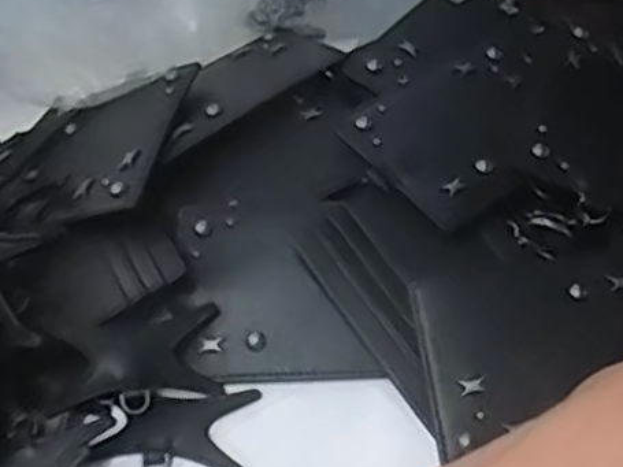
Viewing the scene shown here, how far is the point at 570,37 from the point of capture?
1.290 ft

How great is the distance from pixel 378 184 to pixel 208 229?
7.5cm

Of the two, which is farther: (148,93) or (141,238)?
(148,93)

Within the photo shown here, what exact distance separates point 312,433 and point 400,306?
0.060 meters

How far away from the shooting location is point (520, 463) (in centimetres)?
21.6

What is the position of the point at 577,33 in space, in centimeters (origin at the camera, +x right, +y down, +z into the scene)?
(12.4, -9.3, 39.1)

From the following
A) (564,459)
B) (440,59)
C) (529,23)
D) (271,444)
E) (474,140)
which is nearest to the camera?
(564,459)

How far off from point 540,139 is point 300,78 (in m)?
0.120

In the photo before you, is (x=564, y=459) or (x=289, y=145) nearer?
(x=564, y=459)

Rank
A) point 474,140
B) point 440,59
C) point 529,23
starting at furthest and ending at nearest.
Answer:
point 529,23 → point 440,59 → point 474,140

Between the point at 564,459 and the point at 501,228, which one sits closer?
the point at 564,459

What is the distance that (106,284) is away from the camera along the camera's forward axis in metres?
0.353

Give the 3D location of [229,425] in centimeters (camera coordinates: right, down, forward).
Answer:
(-3.2, 7.5, 33.4)

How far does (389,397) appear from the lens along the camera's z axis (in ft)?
1.078

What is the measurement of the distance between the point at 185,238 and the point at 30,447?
0.101 metres

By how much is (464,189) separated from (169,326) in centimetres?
13.1

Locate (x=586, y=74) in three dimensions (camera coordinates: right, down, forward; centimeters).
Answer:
(12.3, -7.1, 37.3)

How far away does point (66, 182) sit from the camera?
38.6cm

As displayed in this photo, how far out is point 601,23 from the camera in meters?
0.421

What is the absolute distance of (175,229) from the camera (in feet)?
1.215

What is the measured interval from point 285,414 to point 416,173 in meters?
0.111

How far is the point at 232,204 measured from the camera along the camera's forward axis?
1.214 feet

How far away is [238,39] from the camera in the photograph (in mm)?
468
